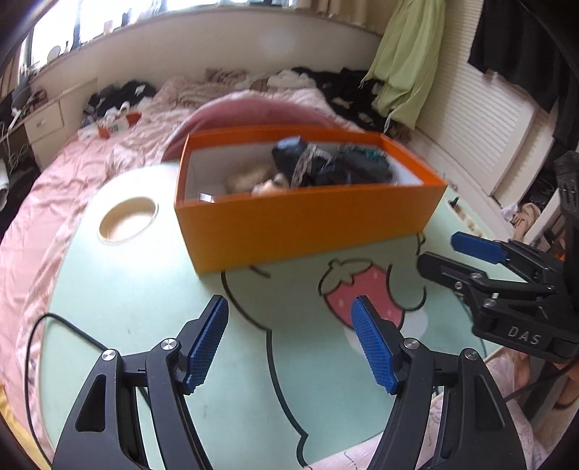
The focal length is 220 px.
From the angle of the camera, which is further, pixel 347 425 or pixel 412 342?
pixel 347 425

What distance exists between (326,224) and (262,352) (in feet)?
0.32

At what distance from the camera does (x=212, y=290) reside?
15.3cm

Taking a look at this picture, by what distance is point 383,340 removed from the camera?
75 mm

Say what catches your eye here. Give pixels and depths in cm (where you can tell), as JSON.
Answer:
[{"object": "black cable", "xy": [86, 337]}, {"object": "orange box", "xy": [308, 221], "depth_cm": 15.0}, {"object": "pale green lap table", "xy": [145, 300], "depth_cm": 13.8}]

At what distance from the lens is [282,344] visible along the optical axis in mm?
133

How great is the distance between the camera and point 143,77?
0.83 m

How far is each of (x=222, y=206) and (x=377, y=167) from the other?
0.17m

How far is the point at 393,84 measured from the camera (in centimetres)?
74.1

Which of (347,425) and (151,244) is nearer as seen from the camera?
(347,425)

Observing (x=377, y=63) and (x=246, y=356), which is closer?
(x=246, y=356)

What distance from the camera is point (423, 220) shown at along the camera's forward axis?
0.673ft

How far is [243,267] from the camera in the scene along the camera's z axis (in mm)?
170

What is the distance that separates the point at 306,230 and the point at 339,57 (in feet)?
4.68

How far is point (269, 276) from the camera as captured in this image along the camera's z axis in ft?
0.55

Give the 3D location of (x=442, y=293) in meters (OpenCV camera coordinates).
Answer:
(0.147, 0.048, 0.170)

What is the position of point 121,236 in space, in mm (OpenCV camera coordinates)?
(-170, -6, 182)

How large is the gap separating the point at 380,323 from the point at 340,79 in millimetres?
1369
